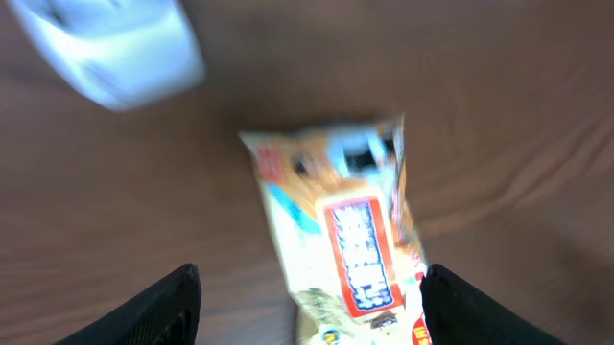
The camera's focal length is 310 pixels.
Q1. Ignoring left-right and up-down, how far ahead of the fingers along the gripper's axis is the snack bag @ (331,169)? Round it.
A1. 0.14 m

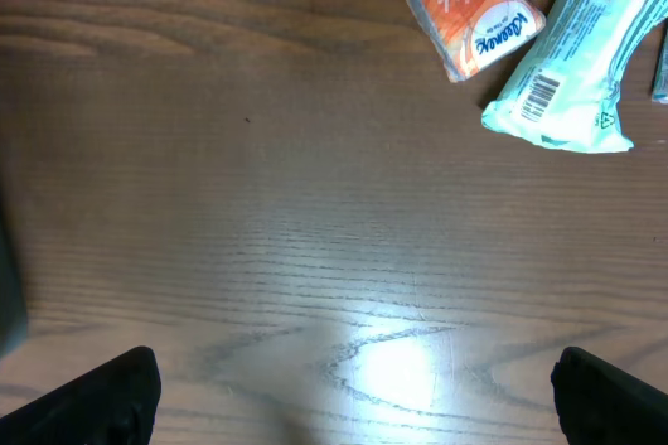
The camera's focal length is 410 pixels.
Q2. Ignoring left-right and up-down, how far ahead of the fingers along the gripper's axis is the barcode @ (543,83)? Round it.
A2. 0.16 m

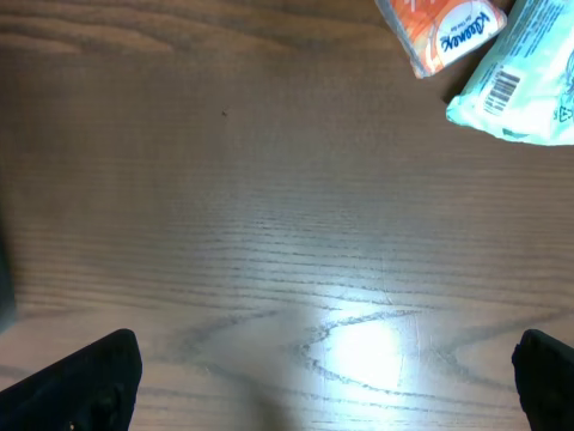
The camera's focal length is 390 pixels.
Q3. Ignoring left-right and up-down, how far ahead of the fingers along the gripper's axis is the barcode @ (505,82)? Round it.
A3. 0.16 m

